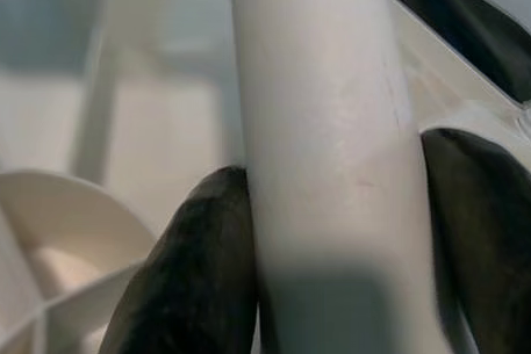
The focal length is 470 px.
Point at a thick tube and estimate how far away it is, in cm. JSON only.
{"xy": [336, 171], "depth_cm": 7.9}
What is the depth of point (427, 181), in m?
0.085
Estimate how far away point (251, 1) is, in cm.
9.5
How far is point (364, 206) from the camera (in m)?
0.077
